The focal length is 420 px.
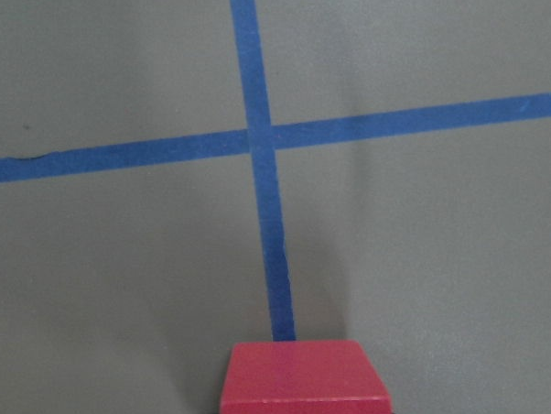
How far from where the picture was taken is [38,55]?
173mm

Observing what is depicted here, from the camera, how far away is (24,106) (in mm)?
174

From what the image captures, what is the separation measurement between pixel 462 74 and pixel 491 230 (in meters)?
0.066

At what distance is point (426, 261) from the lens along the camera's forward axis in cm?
18.1

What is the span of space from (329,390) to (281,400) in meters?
0.016

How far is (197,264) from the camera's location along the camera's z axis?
18.0 cm

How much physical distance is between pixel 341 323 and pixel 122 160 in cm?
11.6

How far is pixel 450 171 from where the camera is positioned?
179mm

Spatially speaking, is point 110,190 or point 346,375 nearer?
point 346,375

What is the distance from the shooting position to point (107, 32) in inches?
6.81

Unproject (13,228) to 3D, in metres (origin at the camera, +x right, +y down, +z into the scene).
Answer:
(-0.110, 0.009, 0.177)

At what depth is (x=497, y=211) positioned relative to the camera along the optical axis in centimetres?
18.0

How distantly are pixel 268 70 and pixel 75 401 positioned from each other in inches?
6.46

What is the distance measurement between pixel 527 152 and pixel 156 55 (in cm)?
16.0

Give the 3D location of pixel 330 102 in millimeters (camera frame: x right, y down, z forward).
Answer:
(23, -43, 176)

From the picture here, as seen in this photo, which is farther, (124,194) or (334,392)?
(124,194)

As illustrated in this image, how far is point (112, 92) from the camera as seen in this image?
0.174 metres

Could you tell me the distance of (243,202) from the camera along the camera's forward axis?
0.585ft

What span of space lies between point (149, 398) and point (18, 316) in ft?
0.217

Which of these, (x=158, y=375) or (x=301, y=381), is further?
(x=158, y=375)

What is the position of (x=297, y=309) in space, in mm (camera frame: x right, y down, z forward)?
(9, 44, 182)
